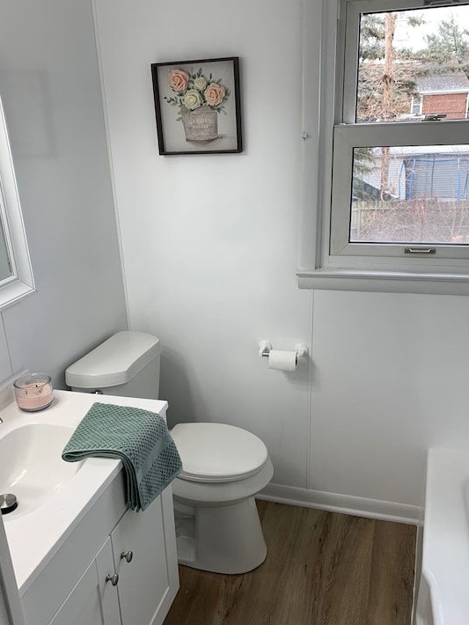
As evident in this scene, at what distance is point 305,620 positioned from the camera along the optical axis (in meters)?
1.99

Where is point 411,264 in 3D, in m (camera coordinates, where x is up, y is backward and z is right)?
(0.18, -2.15, 0.66)

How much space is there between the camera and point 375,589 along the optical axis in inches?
83.3

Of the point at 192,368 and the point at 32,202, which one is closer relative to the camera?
the point at 32,202

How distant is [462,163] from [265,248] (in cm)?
76

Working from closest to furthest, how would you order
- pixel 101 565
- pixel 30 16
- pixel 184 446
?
1. pixel 101 565
2. pixel 30 16
3. pixel 184 446

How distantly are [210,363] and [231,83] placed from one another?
1.15 m

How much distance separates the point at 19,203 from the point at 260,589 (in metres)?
1.63

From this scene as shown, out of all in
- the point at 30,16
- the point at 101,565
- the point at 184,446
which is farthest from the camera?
the point at 184,446

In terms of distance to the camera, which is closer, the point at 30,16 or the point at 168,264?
the point at 30,16

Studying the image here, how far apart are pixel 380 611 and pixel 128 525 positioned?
1.05 m

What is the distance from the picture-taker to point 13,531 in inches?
48.6

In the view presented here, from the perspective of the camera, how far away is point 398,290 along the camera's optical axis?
2143mm

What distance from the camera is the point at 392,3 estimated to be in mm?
1928

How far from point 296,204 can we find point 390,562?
4.77ft

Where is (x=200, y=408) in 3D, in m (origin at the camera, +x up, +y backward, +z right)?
(-0.44, -2.60, -0.16)

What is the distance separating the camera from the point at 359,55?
2.01 m

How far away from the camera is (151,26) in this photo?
213cm

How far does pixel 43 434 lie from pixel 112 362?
1.64ft

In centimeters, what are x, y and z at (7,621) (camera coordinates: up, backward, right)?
(-50, -88, -36)

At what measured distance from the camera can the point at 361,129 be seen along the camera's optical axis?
2058mm

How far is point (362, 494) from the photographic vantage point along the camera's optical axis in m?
2.47
